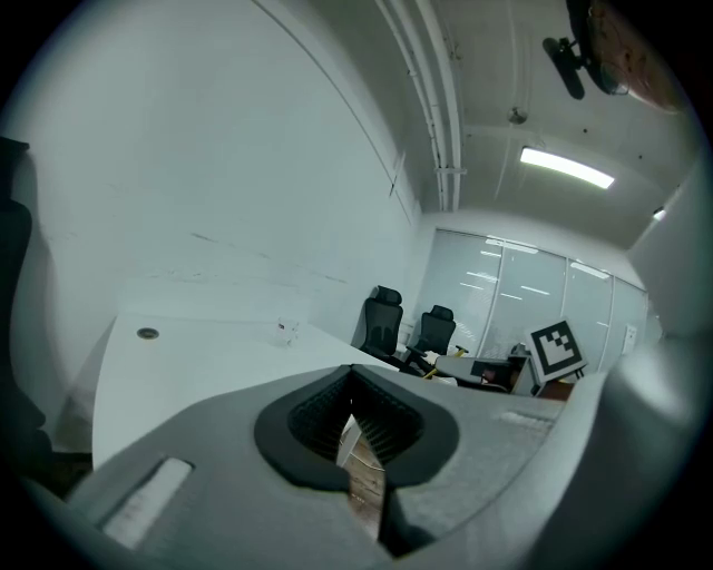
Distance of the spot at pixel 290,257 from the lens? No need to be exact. about 82 cm
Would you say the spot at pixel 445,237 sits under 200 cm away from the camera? no
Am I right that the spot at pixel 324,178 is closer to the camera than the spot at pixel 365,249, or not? yes
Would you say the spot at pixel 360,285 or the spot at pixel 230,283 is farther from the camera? the spot at pixel 360,285
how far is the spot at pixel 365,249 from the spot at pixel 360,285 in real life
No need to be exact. about 32 cm
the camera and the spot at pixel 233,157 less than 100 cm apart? yes
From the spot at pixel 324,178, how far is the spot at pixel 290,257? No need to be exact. about 49 cm
